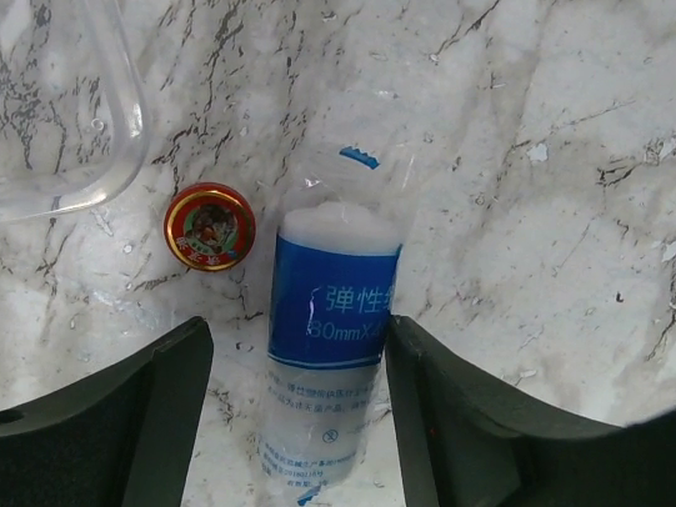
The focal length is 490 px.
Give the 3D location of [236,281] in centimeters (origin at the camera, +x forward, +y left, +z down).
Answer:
(15.3, 3.2, 0.9)

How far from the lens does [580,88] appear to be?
0.496 feet

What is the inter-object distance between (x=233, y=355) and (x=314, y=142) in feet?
0.24

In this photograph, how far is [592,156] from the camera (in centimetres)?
16.0

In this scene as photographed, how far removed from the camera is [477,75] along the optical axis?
0.474ft

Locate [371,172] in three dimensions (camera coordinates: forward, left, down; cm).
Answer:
(14.9, -1.0, -2.4)

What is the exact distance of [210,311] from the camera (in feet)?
0.51

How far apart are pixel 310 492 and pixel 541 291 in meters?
0.10

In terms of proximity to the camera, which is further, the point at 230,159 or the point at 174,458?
the point at 230,159

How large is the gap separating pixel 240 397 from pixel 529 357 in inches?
4.18

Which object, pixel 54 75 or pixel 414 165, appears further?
pixel 414 165

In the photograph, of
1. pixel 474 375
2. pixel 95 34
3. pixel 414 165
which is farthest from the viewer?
pixel 414 165

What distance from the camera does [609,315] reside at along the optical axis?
182 millimetres

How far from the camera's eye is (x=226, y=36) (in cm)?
12.9

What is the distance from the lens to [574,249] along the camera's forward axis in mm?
170

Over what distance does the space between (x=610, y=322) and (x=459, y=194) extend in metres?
0.08

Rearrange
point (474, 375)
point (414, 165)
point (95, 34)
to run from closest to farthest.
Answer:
point (474, 375), point (95, 34), point (414, 165)

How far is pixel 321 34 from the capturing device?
0.13 m

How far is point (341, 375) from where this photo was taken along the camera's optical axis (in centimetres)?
13.0

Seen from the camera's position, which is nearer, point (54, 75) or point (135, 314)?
point (54, 75)

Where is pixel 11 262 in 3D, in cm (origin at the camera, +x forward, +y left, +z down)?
(13.9, 9.5, 0.3)

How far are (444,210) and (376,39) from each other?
5.5 centimetres

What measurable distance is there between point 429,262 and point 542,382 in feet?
0.24
